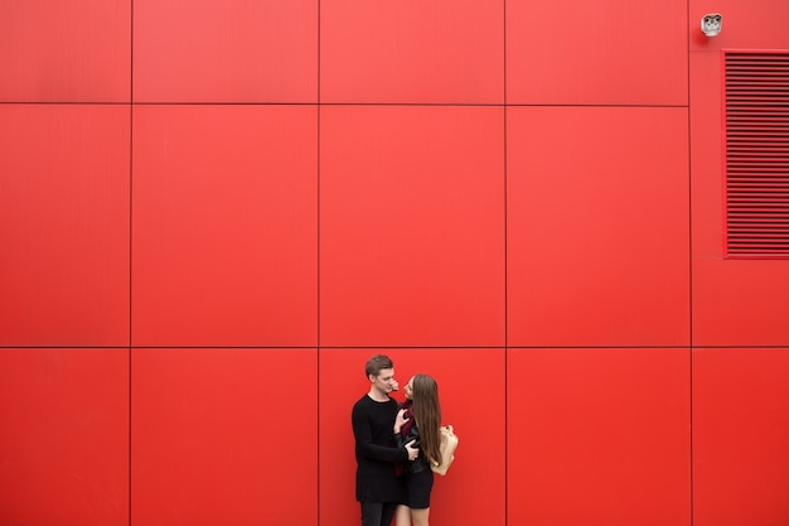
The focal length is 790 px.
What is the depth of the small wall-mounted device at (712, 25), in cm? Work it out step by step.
Endpoints: (711, 13), (711, 37)
True size ≈ 20.7 cm
Size in the image = 37 - 13 = 24 px
Distance from the camera = focal length · true size / size in the image = 790 · 20.7 / 24 = 681.4 cm
